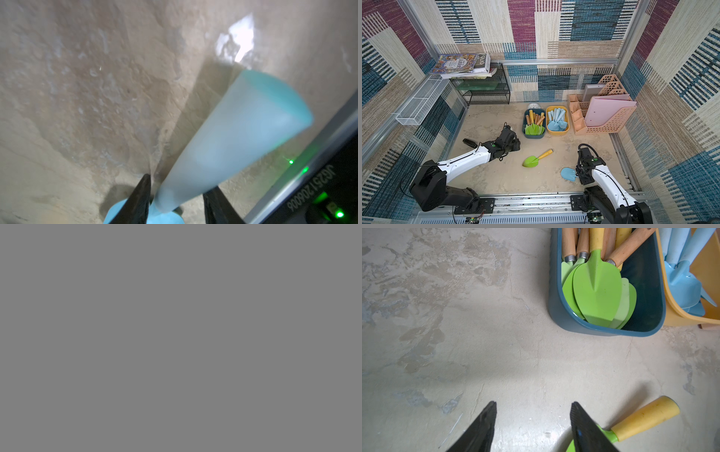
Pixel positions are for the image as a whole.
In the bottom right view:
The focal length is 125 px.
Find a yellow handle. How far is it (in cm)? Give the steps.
Position in the image: (644, 417)
Opposite edges: (615, 433), (675, 402)
Size in the image = sqrt((675 - 615)^2 + (433 - 402)^2) = 68 px
Actual size: about 9.7 cm
Distance from the camera = focal length * actual size / size in the image = 125 * 9.7 / 68 = 17.8 cm
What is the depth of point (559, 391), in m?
0.18
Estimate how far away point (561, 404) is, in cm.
18.2
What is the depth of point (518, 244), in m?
0.21
